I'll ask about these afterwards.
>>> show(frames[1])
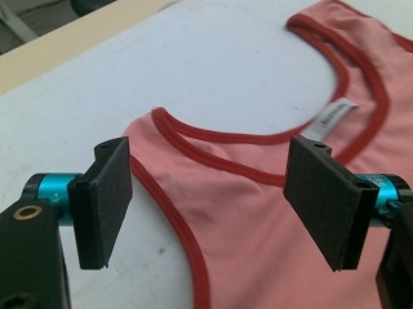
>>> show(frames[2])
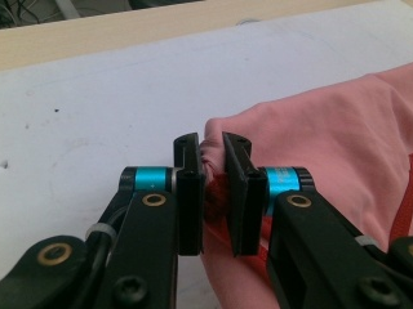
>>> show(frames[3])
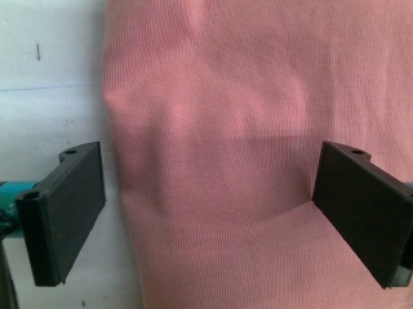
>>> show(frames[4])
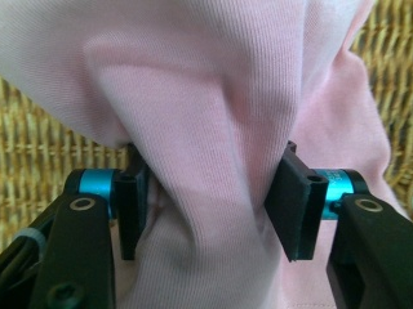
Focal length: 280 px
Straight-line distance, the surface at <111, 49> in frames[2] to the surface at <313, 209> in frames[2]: 25.8 cm.
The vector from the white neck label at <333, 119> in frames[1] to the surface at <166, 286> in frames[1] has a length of 17.7 cm.
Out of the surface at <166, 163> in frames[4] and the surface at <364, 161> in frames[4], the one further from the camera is the surface at <364, 161> in frames[4].
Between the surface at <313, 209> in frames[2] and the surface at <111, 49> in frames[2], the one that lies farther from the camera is the surface at <111, 49> in frames[2].
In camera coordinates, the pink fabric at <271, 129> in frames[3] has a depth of 9.7 cm.
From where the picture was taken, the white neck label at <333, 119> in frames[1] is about 23.1 cm away.
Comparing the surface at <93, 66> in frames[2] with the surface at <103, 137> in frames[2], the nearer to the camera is the surface at <103, 137> in frames[2].
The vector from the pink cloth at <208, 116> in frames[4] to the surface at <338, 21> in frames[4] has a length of 5.5 cm.
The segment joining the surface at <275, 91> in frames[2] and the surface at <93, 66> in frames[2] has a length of 16.0 cm.
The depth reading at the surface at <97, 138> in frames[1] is 22.1 cm.
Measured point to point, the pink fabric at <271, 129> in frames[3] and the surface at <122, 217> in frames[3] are 5.9 cm apart.
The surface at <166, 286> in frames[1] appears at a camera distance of 16.5 cm.
